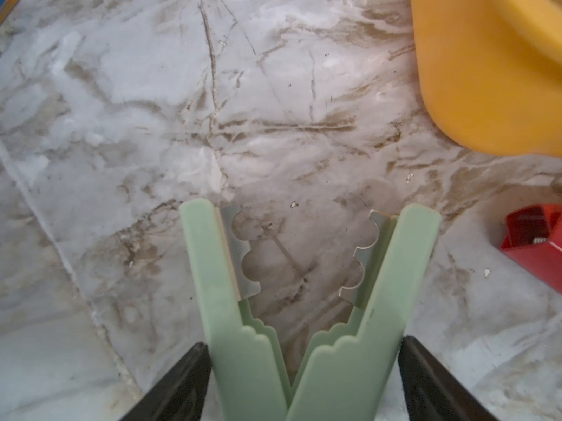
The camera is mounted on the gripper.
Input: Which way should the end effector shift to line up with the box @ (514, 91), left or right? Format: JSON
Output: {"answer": "right"}
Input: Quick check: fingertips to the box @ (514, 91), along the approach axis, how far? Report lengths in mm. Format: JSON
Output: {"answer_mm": 26}
